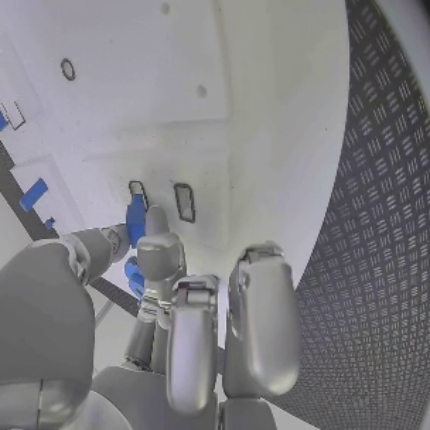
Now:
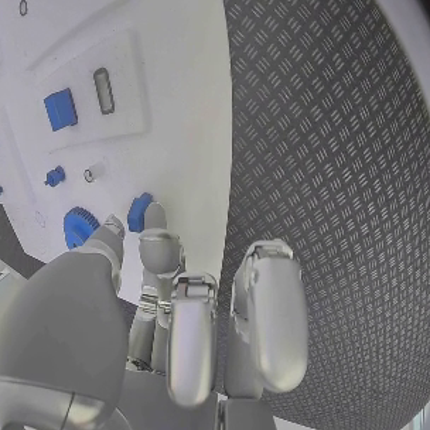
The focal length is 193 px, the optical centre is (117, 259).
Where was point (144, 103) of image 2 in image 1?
[228, 228]
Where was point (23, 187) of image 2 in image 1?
[78, 225]
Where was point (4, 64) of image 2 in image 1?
[47, 118]
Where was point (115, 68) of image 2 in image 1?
[201, 191]
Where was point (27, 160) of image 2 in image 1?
[84, 209]
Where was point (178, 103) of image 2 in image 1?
[261, 239]
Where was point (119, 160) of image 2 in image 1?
[192, 250]
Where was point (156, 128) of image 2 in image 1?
[234, 246]
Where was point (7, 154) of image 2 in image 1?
[60, 199]
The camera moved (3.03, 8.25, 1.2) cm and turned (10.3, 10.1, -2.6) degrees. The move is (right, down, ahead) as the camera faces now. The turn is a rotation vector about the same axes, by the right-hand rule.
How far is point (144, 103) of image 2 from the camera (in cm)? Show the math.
Same point in image 1: (228, 228)
Lens distortion: too large to triangulate
Estimated depth ≈ 10.2 cm
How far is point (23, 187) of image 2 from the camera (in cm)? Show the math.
Same point in image 1: (78, 225)
Lens distortion: too large to triangulate
Estimated depth ≈ 23.5 cm
